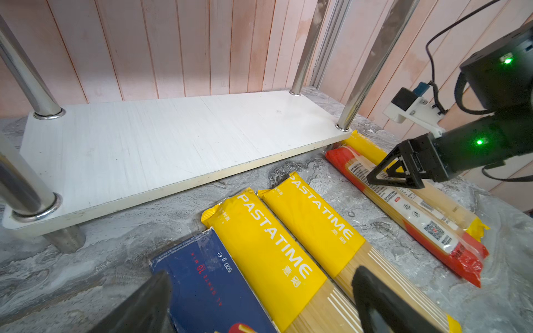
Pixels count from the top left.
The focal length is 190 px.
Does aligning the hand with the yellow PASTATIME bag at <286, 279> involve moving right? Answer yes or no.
Yes
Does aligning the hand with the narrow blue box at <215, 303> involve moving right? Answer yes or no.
No
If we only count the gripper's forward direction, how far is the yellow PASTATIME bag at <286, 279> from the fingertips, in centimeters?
Roughly 6.9 cm
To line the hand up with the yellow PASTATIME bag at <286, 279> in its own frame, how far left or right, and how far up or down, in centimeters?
2.8 cm right, 10.0 cm down
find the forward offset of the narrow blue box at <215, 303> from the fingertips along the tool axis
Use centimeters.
Roughly 3.7 cm
